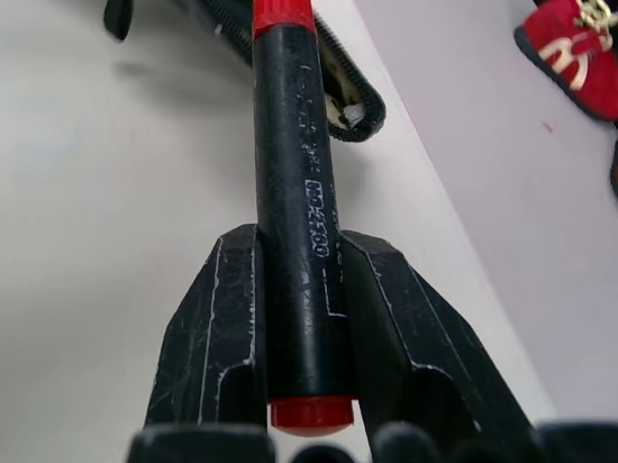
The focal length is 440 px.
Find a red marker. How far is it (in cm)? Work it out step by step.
Location: (291, 171)
Edge pixels: (256, 199), (333, 192)
Size in the image = √((333 - 256)² + (199 - 192)²) = 77 px
Actual size ≈ 1.7 cm
Depth = focal length × actual size / size in the image = 440 × 1.7 / 77 = 9.7 cm
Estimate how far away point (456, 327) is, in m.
0.065
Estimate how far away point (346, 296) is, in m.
0.084
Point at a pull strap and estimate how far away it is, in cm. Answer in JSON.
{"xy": [118, 1], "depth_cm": 21.1}
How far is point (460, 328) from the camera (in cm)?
6.5
